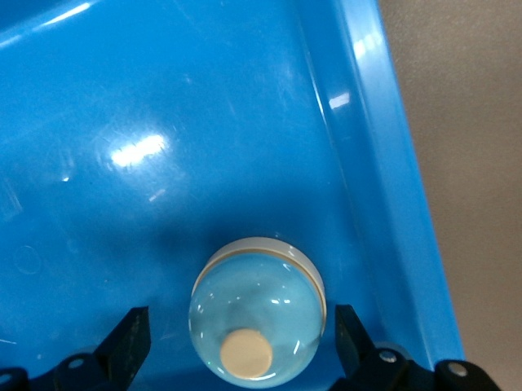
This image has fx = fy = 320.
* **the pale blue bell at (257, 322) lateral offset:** Right by 0.8 cm
